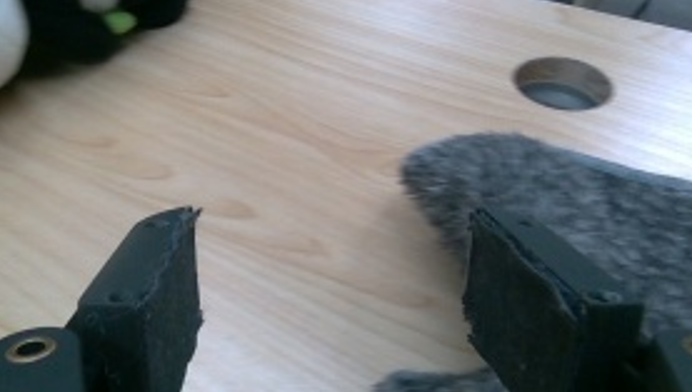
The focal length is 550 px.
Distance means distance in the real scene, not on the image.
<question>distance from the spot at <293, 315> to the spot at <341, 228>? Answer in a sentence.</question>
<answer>From the spot at <293, 315> to the spot at <341, 228> it is 46 millimeters.</answer>
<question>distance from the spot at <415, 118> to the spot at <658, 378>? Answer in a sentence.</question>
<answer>From the spot at <415, 118> to the spot at <658, 378> it is 226 millimeters.</answer>
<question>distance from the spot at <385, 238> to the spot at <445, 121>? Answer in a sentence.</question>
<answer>From the spot at <385, 238> to the spot at <445, 121> it is 84 millimeters.</answer>
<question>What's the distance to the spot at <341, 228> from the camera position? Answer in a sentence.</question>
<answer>The range from the camera to the spot at <341, 228> is 231 millimeters.</answer>
